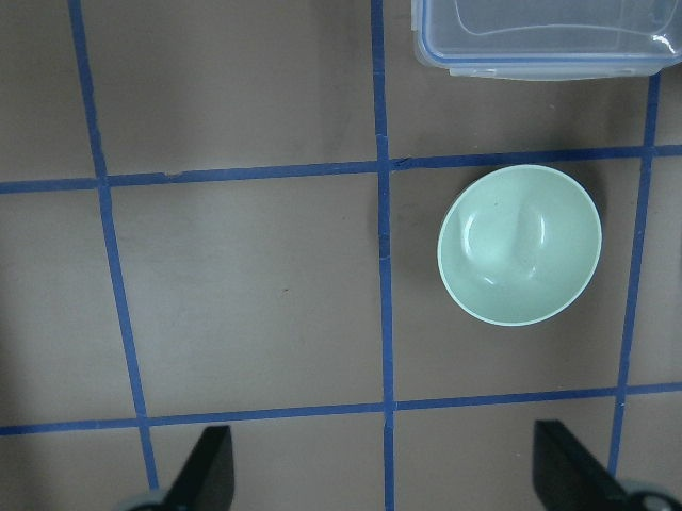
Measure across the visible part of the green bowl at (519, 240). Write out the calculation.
True span ≈ 13.3 cm
Edge pixels: (519, 165), (519, 325)
Span in pixels = 325 - 165 = 160 px
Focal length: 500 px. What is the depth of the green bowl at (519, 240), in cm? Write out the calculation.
Depth = focal length * true span / span in pixels = 500 * 13.3 / 160 = 41.6 cm
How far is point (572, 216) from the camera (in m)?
0.418
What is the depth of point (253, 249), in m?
0.452
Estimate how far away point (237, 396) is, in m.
0.490
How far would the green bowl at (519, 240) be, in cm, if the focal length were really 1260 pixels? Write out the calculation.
Depth = focal length * true span / span in pixels = 1260 * 13.3 / 160 = 104.7 cm
